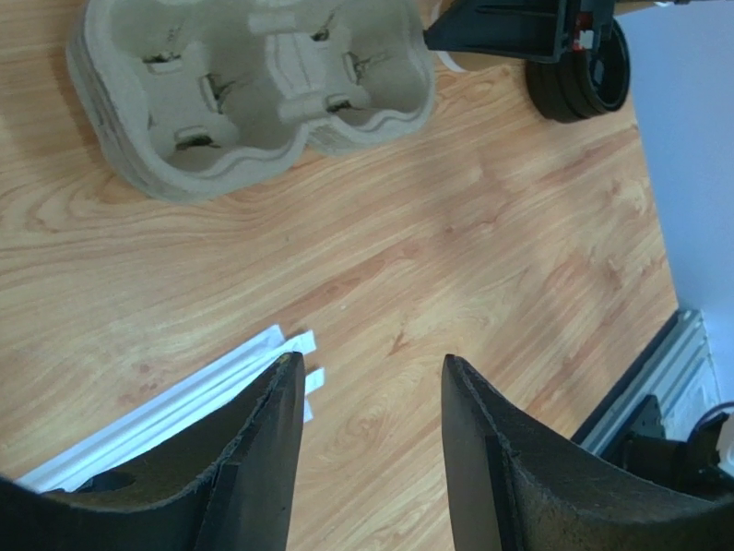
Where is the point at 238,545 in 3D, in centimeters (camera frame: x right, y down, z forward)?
(-1.6, 3.4, 7.5)

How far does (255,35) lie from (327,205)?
133mm

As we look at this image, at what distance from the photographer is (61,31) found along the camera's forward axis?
31.4cm

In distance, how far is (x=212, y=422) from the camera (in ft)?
0.326

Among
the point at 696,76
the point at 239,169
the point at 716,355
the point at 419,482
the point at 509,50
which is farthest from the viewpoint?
the point at 716,355

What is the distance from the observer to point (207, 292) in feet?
1.177

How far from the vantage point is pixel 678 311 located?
86.2 cm

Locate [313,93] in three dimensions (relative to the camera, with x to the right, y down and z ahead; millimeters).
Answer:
(-30, -101, 338)

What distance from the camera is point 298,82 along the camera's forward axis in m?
0.327

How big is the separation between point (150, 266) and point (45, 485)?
12.3cm

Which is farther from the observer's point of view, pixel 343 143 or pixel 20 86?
pixel 343 143

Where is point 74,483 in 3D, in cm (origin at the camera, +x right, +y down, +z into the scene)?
(-14.8, 10.5, 29.8)

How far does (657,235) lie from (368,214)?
51.6cm

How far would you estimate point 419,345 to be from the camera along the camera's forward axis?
1.561 ft

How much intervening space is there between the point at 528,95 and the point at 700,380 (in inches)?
20.79

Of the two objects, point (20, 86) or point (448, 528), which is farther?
point (448, 528)

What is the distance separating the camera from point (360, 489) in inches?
16.74

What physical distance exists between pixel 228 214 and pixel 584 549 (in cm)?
34.5

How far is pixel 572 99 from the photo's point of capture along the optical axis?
57.0cm

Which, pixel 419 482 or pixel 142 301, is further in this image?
pixel 419 482

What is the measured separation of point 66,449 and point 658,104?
0.768 m

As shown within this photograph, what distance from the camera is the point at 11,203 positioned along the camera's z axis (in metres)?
0.293

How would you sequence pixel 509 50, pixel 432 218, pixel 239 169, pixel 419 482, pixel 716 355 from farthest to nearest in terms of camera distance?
pixel 716 355 > pixel 432 218 > pixel 419 482 > pixel 509 50 > pixel 239 169
